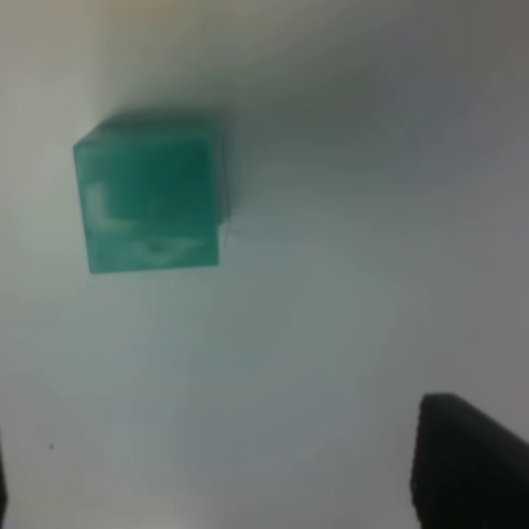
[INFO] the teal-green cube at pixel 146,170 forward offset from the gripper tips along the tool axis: 90 millimeters
